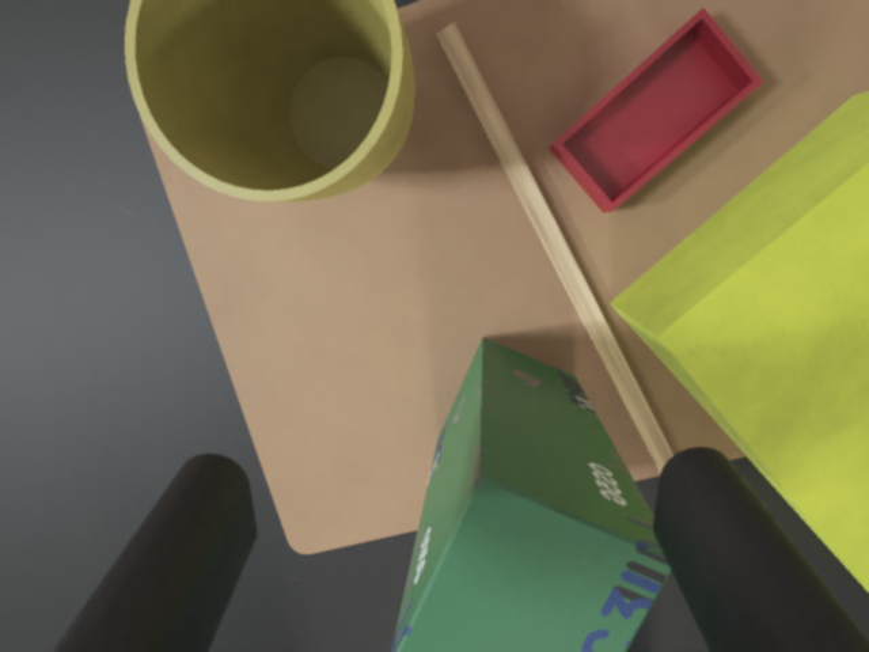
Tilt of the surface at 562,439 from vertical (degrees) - 0°
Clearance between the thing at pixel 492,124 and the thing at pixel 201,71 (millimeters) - 24 millimetres
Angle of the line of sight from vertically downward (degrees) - 11°
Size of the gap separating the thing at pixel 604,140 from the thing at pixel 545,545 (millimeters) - 71 millimetres
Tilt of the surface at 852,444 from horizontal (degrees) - 21°
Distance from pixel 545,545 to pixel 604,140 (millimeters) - 183 millimetres
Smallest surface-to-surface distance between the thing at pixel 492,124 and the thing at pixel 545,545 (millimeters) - 14 millimetres
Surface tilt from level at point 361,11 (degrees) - 82°
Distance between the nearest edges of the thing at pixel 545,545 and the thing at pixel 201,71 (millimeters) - 75 millimetres
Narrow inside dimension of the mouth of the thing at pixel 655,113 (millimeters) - 31 millimetres
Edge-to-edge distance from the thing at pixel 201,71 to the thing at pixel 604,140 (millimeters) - 58 millimetres
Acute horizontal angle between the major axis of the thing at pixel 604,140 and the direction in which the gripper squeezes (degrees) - 41°
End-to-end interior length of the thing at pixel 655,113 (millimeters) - 68 millimetres
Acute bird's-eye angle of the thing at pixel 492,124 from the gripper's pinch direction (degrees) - 63°
